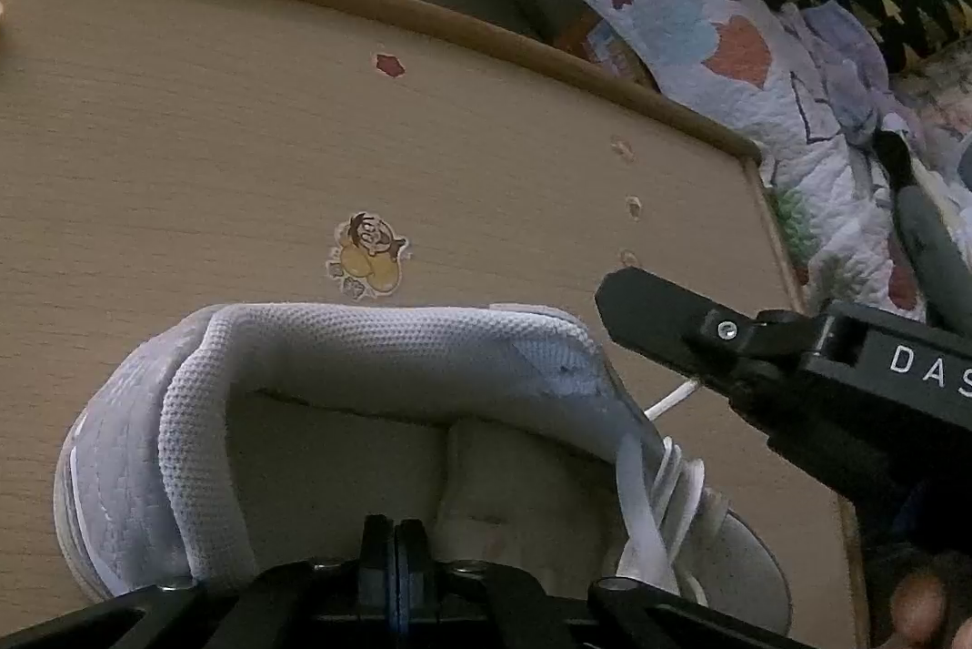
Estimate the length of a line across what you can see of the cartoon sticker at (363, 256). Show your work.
Actual span ≈ 2.3 cm
Endpoints: (332, 247), (402, 267)
Apparent span = sqrt((402 - 332)^2 + (267 - 247)^2) = 73 px
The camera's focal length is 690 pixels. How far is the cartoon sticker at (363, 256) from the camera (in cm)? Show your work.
Distance = focal length * actual span / apparent span = 690 * 2.3 / 73 = 21.7 cm
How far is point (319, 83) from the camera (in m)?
0.229
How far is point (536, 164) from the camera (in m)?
0.265
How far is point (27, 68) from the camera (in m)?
0.179
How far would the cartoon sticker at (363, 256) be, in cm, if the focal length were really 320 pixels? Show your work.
Distance = focal length * actual span / apparent span = 320 * 2.3 / 73 = 10.1 cm
